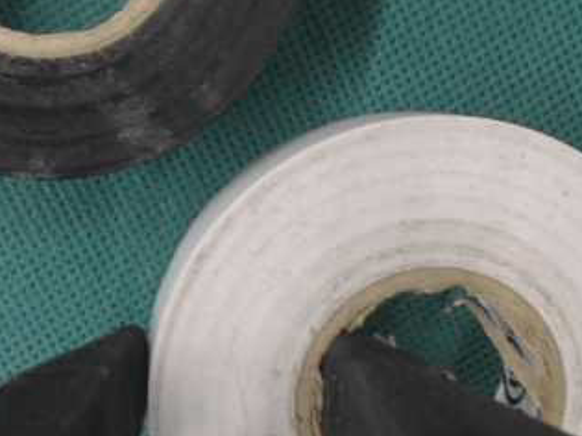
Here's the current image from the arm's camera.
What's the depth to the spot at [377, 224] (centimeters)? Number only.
14.9

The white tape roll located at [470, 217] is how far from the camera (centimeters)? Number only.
15.1

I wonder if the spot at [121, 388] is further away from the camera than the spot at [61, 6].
no

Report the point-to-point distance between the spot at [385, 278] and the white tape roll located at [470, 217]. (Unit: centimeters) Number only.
1.3

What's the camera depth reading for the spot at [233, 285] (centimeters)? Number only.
14.7

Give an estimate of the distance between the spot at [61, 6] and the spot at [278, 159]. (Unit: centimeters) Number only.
3.9

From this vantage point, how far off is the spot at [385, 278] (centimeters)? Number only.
15.0

